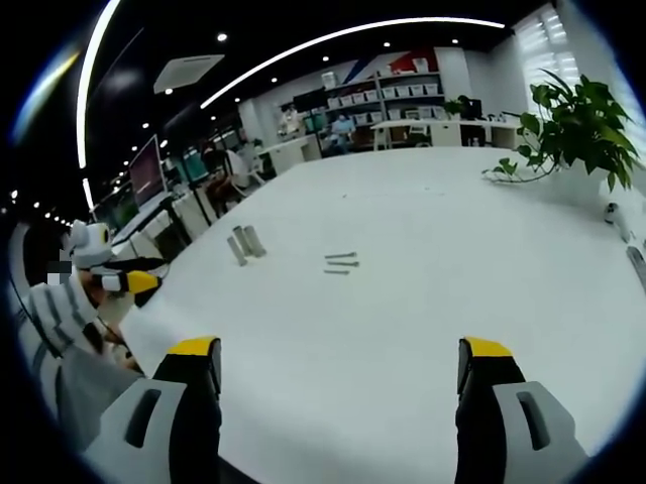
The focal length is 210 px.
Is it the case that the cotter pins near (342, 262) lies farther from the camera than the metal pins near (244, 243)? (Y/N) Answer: N.
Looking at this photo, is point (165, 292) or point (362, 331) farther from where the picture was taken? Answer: Point (165, 292).
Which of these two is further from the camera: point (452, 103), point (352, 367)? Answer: Point (452, 103).
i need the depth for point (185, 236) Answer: About 825 mm.
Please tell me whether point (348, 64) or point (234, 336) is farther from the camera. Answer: Point (348, 64).
